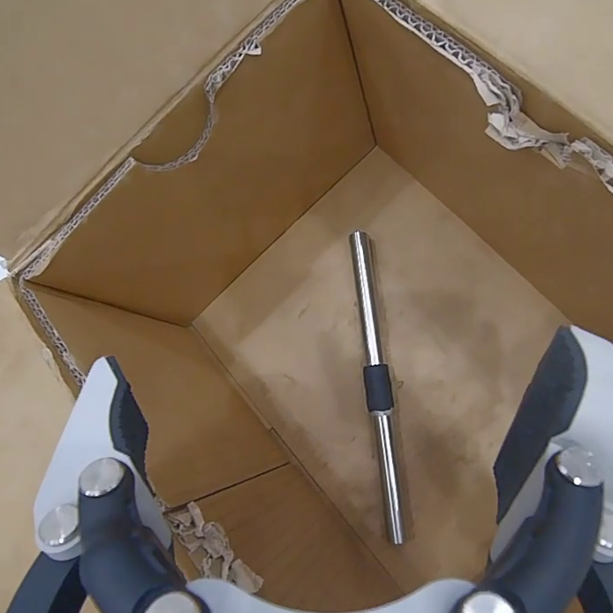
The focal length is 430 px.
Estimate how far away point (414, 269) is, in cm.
33.6
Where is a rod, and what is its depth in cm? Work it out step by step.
Pixel: (376, 374)
Opposite edges: (356, 232), (400, 544)
Size in the image = sqrt((400 - 356)**2 + (544 - 232)**2) = 315 px
True size ~ 23.0 cm
Depth = focal length * true size / size in the image = 430 * 23.0 / 315 = 31.4 cm
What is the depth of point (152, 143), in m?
0.212
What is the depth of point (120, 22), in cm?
18.8
